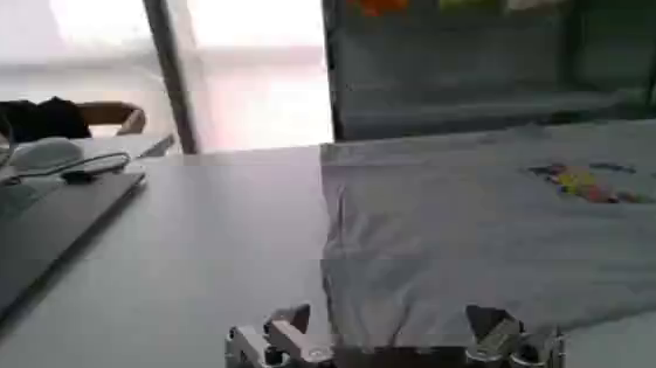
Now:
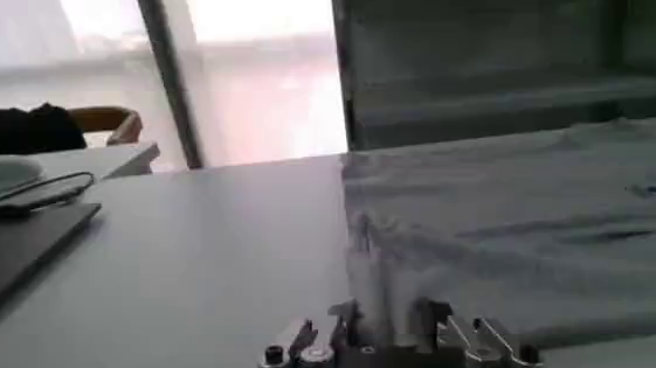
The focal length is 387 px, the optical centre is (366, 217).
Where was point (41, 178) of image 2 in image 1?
[84, 156]
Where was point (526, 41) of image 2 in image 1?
[494, 57]
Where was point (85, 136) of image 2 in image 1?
[91, 127]
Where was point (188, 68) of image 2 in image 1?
[189, 70]
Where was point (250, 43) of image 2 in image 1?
[247, 49]
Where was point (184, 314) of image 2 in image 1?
[219, 234]
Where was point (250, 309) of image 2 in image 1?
[262, 231]
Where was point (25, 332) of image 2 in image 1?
[118, 242]
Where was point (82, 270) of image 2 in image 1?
[142, 213]
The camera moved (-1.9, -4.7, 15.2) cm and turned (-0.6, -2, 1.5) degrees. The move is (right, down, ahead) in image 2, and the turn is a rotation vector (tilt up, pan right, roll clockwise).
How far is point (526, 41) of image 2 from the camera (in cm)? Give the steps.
Match in image 1: (494, 57)
Lens distortion: small
Corrected for the turn = (494, 57) rotated by (0.6, 2, -1.5) degrees = (505, 47)
Parallax in x = 505 − 526 = -21 px
Pixels from centre = 505 − 366 = 139 px
Depth = (focal length × move right − pixels from centre × move ahead) ÷ parallax = (387 × (-1.9) − 139 × 15.2) ÷ (-21) = (-735.3 − 2112.8) ÷ (-21) = -2848.1 ÷ (-21) = 135.6 cm
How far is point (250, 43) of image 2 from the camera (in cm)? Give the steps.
Match in image 1: (247, 49)
Lens distortion: small
Corrected for the turn = (247, 49) rotated by (0.6, 2, -1.5) degrees = (257, 49)
Parallax in x = 257 − 250 = 7 px, too small to triangulate
Depth ≈ 149.1 cm
